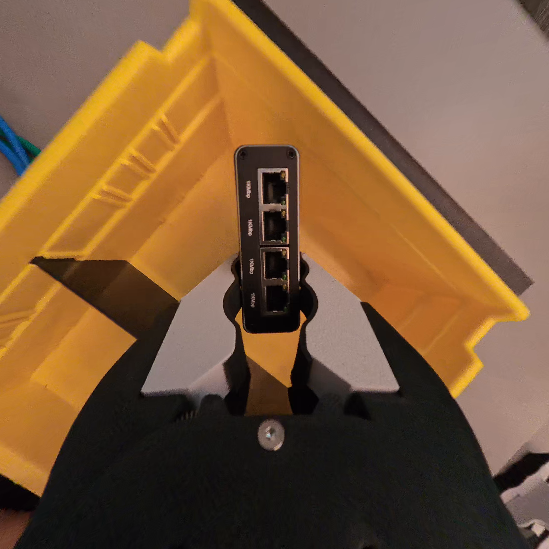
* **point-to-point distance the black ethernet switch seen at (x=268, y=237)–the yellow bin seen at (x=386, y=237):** 8.2 centimeters.
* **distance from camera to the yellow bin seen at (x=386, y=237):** 14.5 centimeters.
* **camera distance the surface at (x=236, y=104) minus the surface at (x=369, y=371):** 6.8 centimeters.
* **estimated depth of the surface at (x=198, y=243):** 19.6 centimeters.
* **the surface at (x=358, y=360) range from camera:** 7.1 centimeters.
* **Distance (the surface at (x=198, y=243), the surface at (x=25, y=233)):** 10.5 centimeters.
